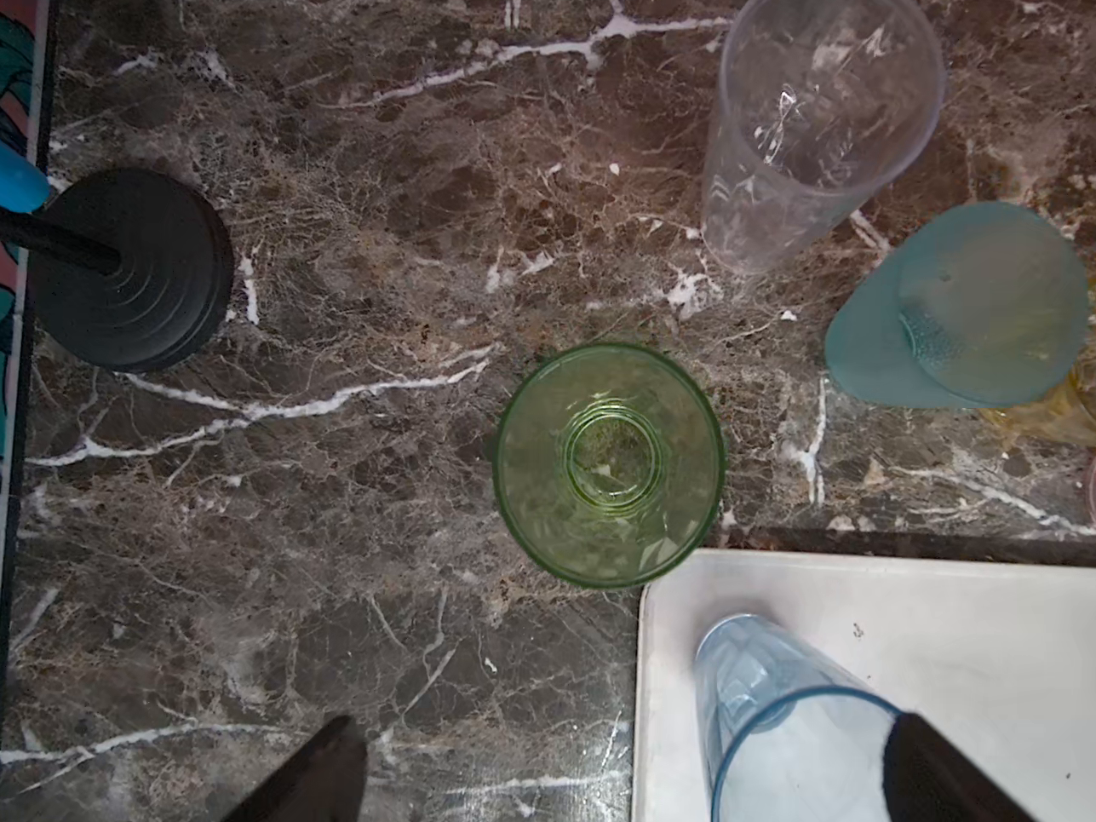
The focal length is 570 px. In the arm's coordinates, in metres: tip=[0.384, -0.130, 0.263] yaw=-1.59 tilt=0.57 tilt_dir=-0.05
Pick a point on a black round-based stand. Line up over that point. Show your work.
Black round-based stand: pixel (131, 269)
Where the gripper would land: (614, 555)
Error right in the image ≈ -0.276 m
Error up in the image ≈ 0.154 m
Image right, in the arm's axes = (cos(yaw), sin(yaw)) = (cos(-1.59), sin(-1.59)) = (-0.019, -1.000)
Image up, in the arm's axes = (-sin(yaw), cos(yaw)) = (1.000, -0.019)
Move = error right · image right + error up · image up = -0.276 · (-0.019, -1.000) + 0.154 · (1.000, -0.019) = (0.159, 0.273) m
New position = tip + move = (0.384, -0.130) + (0.159, 0.273) = (0.543, 0.143) m
Length of the move = √(0.159² + 0.273²) = 0.316 m
Lined up before moving (within 0.02 m)? 0.316 ≥ 0.02, so no
